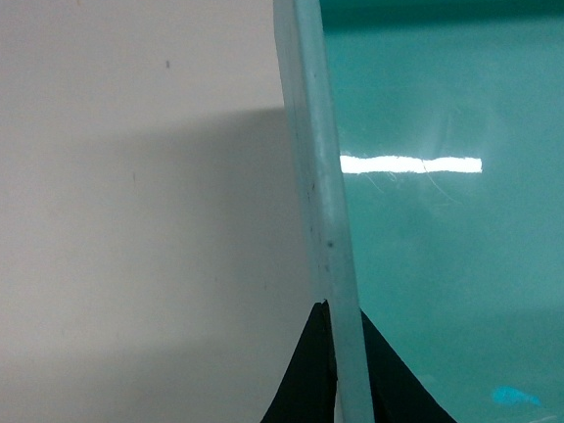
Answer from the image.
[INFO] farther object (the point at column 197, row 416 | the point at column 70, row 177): the point at column 70, row 177
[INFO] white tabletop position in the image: column 125, row 230
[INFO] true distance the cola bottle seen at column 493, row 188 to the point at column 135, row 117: not in frame
